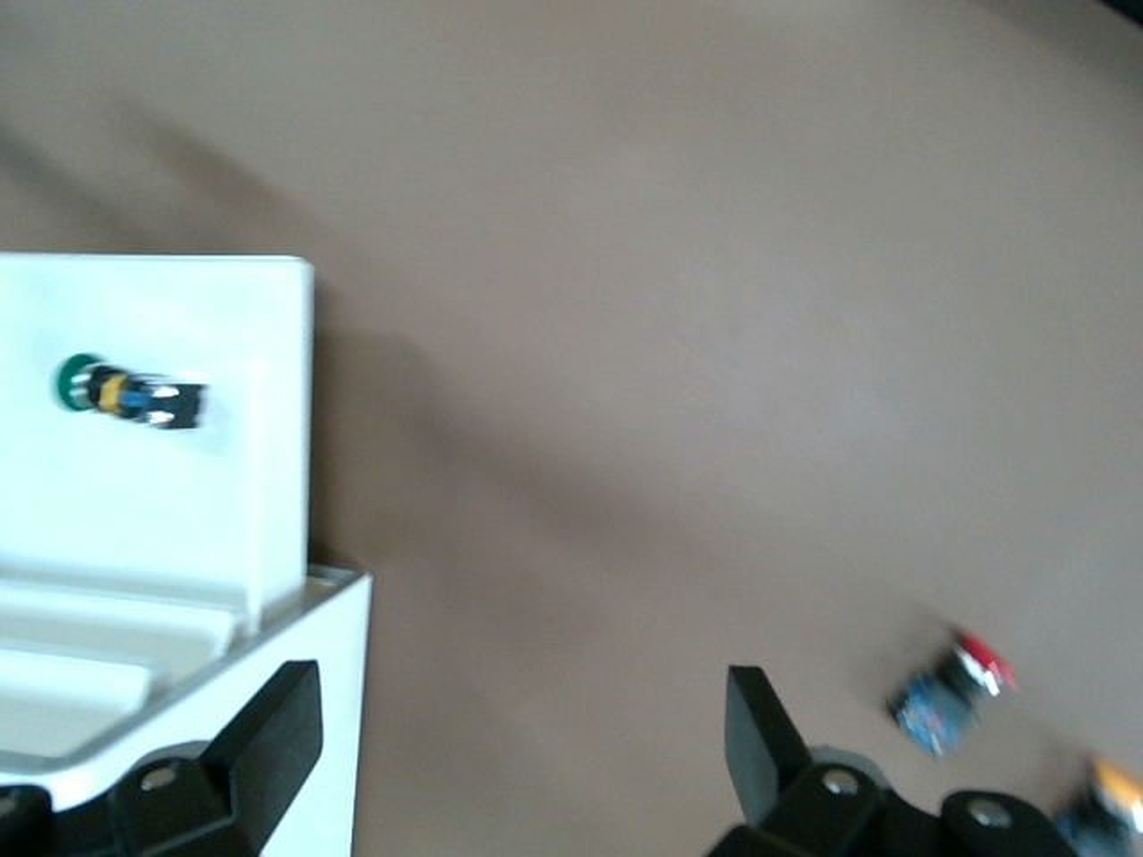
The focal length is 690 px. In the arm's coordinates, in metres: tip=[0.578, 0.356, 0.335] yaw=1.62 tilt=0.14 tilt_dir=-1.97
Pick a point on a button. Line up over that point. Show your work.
Button: at (124, 393)
Going straight down, the gripper lands at: (617, 488)
Offset right in the picture ≈ -0.298 m
Offset up in the picture ≈ 0.072 m
Picture right, in the arm's axes = (cos(yaw), sin(yaw)) = (cos(1.62), sin(1.62)) = (-0.049, 0.999)
Picture up, in the arm's axes = (-sin(yaw), cos(yaw)) = (-0.999, -0.049)
Move = offset right · picture right + offset up · picture up = -0.298 · (-0.049, 0.999) + 0.072 · (-0.999, -0.049) = (-0.057, -0.301) m
New position = tip + move = (0.578, 0.356) + (-0.057, -0.301) = (0.521, 0.055) m
Length of the move = √((-0.057)² + (-0.301)²) = 0.306 m
Lined up before moving (within 0.02 m)? 0.306 ≥ 0.02, so no
